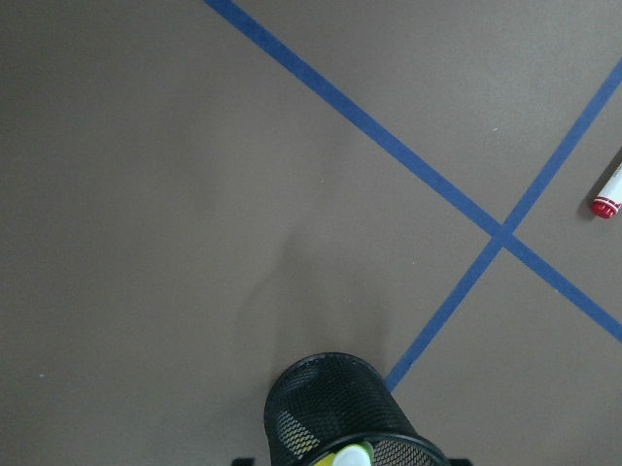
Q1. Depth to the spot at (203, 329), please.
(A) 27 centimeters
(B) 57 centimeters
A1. (A) 27 centimeters

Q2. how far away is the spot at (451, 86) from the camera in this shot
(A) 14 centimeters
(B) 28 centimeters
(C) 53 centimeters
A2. (B) 28 centimeters

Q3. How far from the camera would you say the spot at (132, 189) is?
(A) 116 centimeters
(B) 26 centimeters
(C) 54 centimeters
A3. (B) 26 centimeters

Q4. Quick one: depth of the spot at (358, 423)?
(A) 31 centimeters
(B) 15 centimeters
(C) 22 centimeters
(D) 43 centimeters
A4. (C) 22 centimeters

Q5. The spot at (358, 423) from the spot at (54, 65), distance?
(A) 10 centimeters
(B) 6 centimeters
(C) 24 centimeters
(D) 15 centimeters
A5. (C) 24 centimeters

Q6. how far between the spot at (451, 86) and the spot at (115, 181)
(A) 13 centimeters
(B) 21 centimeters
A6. (B) 21 centimeters

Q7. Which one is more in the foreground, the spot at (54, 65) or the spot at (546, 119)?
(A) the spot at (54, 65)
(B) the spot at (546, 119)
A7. (A) the spot at (54, 65)

